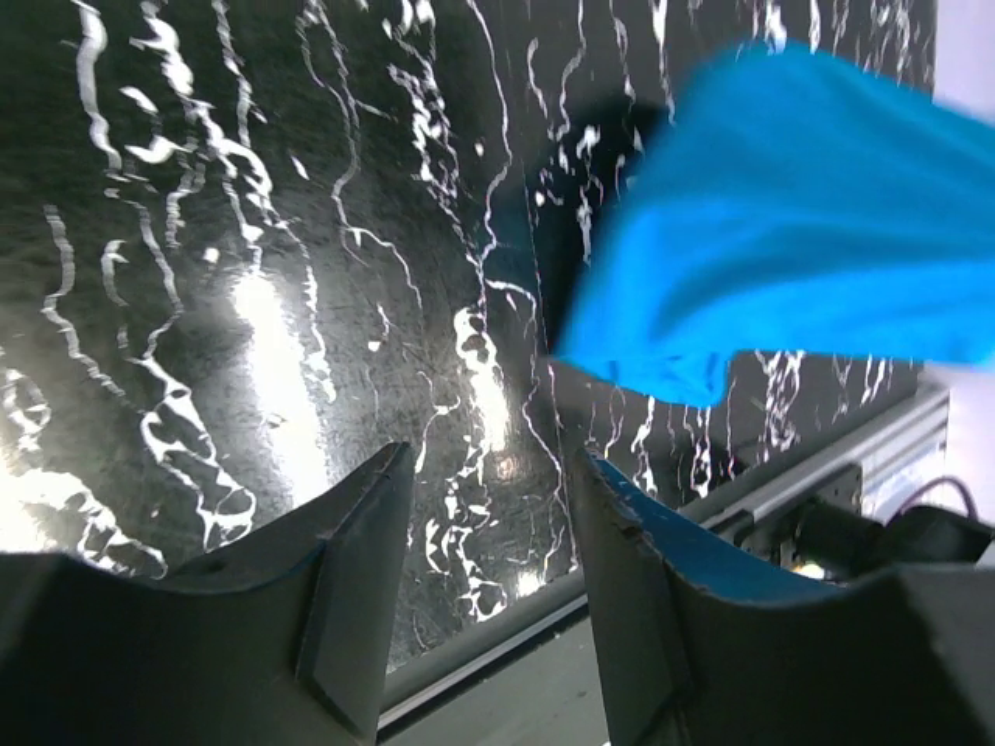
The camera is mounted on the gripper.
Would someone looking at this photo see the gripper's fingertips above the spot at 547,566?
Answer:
Yes.
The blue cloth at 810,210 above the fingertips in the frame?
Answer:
Yes.
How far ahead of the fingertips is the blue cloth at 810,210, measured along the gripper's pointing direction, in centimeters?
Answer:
18.7 cm.
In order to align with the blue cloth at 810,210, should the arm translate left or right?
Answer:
Right.
